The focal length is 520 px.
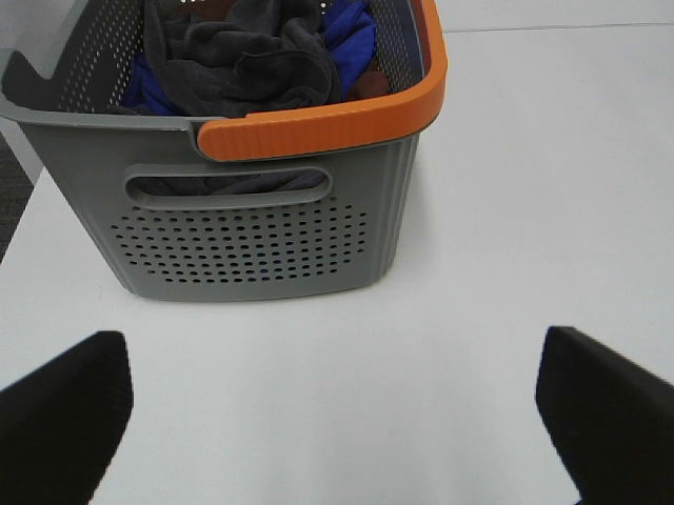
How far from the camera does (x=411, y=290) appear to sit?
0.43 metres

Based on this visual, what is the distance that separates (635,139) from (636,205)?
10.4 cm

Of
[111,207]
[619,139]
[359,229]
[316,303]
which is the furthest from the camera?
[619,139]

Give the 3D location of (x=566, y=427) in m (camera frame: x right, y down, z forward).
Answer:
(0.049, 0.042, 0.110)

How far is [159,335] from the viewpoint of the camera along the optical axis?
40.2 cm

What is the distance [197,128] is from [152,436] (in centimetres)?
21.4

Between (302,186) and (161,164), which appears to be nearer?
(161,164)

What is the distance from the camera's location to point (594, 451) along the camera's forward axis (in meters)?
0.10

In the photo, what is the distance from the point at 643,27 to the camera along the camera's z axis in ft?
2.35

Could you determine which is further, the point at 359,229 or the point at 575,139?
the point at 575,139

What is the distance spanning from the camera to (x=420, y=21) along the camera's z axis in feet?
1.14

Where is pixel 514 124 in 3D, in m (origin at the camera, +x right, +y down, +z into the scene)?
(0.197, -0.115, 0.574)

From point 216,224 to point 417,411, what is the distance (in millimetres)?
188

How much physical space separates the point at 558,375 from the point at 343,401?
10.73 inches

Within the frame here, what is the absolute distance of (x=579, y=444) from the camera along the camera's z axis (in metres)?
0.10

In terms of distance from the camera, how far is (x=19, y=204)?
1425 millimetres

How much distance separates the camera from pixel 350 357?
0.39 metres
